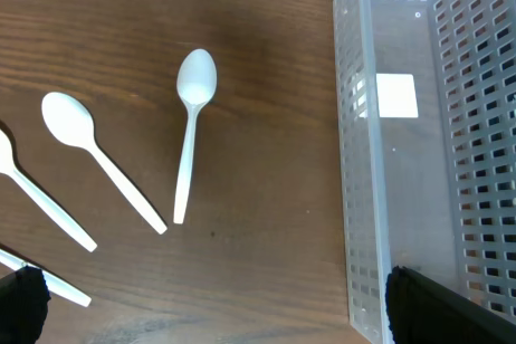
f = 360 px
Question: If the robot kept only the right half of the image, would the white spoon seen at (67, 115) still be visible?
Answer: No

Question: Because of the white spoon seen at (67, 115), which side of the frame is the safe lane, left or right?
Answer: Right

